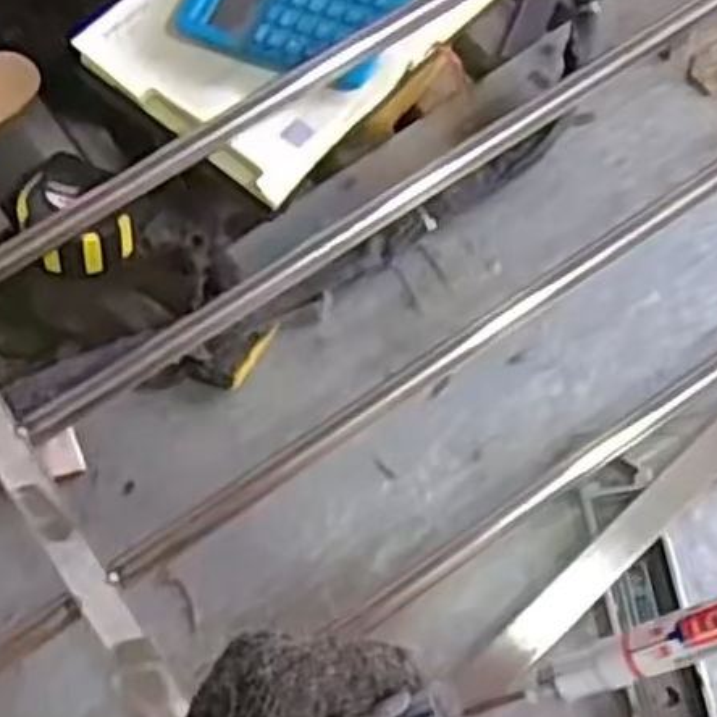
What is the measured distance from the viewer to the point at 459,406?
28.50 inches

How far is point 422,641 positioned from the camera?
2.202ft

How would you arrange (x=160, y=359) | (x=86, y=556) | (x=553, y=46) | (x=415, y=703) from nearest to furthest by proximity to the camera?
(x=415, y=703)
(x=86, y=556)
(x=160, y=359)
(x=553, y=46)

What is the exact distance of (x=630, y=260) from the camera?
0.748 meters

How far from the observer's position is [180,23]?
0.780 metres

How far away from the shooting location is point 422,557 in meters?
0.680

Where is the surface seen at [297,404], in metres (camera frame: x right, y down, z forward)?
(-0.040, 0.031, 0.748)

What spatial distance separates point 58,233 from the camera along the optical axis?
2.365ft

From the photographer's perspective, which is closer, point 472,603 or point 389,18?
point 472,603

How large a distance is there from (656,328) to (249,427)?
0.276m

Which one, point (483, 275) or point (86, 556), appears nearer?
point (86, 556)

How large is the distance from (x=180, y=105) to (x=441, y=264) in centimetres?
20.7

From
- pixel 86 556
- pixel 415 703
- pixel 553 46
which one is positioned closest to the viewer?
pixel 415 703

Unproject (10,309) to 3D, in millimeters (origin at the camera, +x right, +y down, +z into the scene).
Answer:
(-245, -35, 799)

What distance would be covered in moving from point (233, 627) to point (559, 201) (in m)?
0.364

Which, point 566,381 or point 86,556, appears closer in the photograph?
point 86,556

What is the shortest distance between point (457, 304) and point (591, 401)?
117mm

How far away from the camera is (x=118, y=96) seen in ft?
2.608

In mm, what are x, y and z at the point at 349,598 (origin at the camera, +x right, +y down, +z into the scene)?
(-5, 145, 674)

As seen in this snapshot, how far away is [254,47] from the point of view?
0.756 metres

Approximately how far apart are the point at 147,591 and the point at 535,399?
27.1cm

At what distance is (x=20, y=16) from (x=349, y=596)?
580 mm

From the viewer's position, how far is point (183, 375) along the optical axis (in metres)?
0.750
